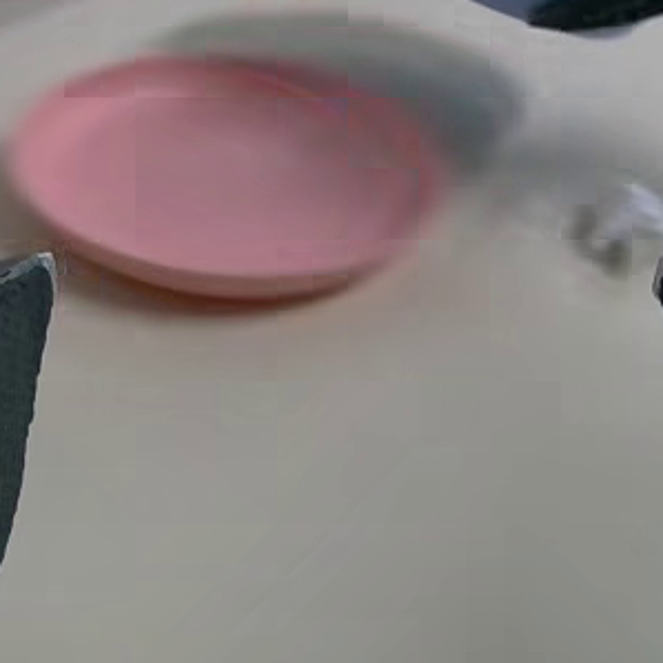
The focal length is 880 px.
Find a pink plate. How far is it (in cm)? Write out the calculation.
Position in the image: (256, 180)
Edge pixels: (6, 163), (438, 192)
Apparent size = sqrt((438 - 6)^2 + (192 - 163)^2) = 433 px
Actual size: about 18.1 cm
Depth = focal length * actual size / apparent size = 880 * 18.1 / 433 = 36.8 cm
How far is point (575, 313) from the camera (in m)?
0.347
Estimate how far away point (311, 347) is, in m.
0.314
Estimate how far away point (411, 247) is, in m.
0.376
